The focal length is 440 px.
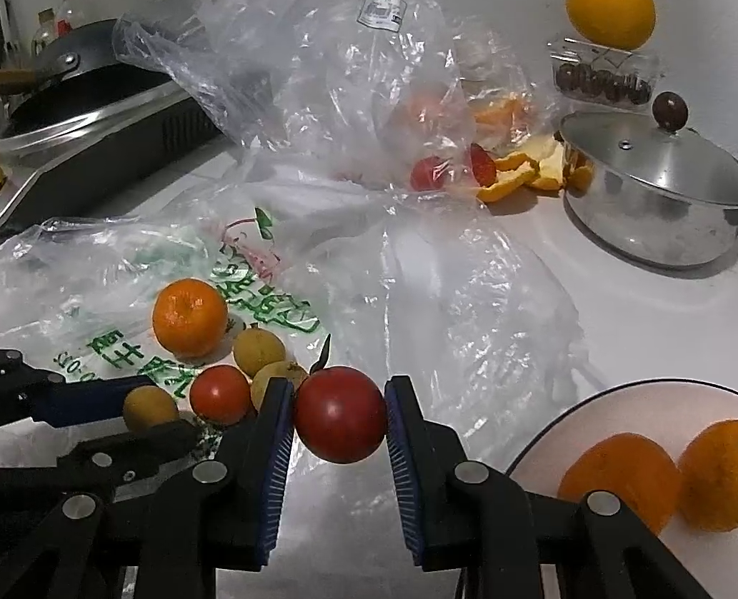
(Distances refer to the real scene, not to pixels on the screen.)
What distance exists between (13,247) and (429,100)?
30.2cm

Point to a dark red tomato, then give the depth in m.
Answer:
[340, 414], 0.109 m

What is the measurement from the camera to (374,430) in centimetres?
11.1

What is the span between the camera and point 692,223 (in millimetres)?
222

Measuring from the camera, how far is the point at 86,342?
0.734 feet

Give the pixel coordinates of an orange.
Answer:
(611, 6)

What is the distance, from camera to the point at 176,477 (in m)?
0.074

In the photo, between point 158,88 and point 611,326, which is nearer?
point 611,326

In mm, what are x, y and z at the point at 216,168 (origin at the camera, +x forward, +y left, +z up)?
(409, 152, 130)

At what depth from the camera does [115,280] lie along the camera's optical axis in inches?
10.38

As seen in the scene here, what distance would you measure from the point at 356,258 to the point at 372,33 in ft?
0.597

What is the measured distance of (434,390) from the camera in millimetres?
153

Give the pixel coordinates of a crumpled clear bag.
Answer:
(331, 43)

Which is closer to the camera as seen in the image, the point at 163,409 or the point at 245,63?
the point at 163,409

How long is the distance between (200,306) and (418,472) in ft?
0.514

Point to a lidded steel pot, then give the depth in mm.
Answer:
(655, 205), 229 mm

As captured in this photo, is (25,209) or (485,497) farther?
(25,209)

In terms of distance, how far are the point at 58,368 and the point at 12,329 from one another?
0.145 ft

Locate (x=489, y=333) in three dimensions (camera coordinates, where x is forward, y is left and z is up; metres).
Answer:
(0.157, -0.044, -0.012)

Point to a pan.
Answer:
(94, 48)

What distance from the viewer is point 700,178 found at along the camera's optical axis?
26.6 centimetres

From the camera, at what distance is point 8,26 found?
0.637 metres
